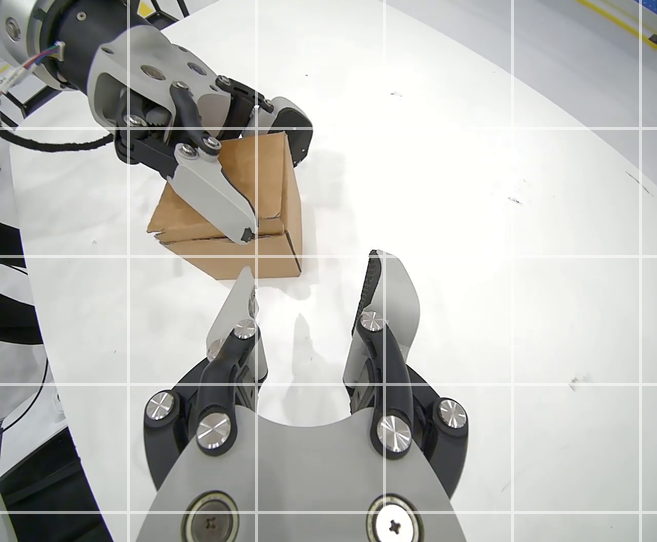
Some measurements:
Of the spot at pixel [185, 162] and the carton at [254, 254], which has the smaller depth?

The spot at pixel [185, 162].

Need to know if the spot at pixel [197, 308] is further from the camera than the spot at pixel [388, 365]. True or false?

True.

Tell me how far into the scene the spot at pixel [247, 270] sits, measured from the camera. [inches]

Around 4.8 inches.

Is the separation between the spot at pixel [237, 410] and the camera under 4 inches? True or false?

True.

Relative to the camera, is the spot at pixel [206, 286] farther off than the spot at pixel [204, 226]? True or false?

True.

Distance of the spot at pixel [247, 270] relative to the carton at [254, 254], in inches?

Around 2.2 inches.

